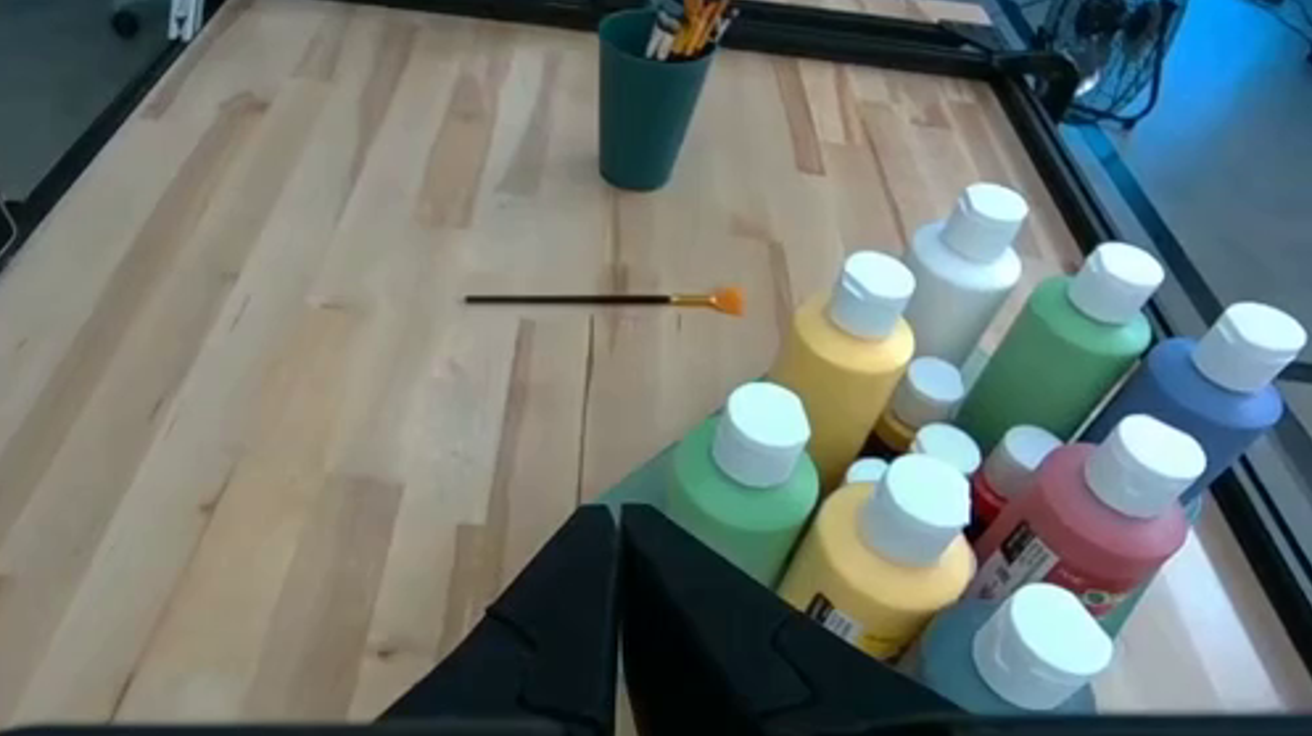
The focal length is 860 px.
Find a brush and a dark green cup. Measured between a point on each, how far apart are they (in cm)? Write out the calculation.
Brush: pixel (724, 299), depth ≈ 55.8 cm
Dark green cup: pixel (648, 91), depth ≈ 56.2 cm
Gap across the image ≈ 14.6 cm
Depth gap = 56.2 - 55.8 = 0.4 cm
Total distance = √(gap across the image² + depth gap²) = √(14.6² + 0.4²) = 14.6 cm
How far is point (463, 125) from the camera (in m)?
0.674
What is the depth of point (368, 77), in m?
0.712
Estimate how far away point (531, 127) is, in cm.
68.0
